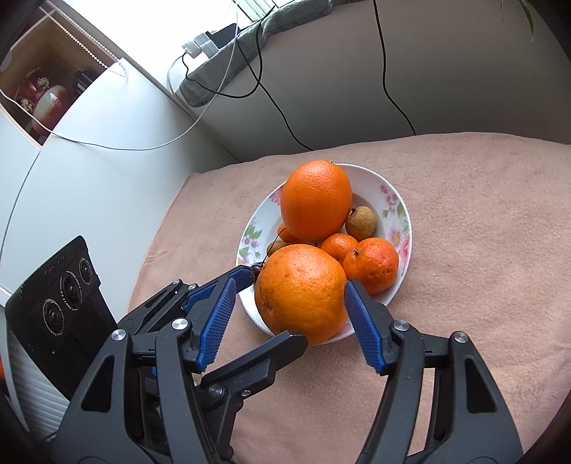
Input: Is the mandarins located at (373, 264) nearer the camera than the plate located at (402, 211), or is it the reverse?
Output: The mandarins
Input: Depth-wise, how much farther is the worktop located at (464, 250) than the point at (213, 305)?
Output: About 5 cm
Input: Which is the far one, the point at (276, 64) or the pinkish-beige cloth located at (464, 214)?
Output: The point at (276, 64)
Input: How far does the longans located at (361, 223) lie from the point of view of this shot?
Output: About 18 cm
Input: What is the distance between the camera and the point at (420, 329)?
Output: About 13 cm
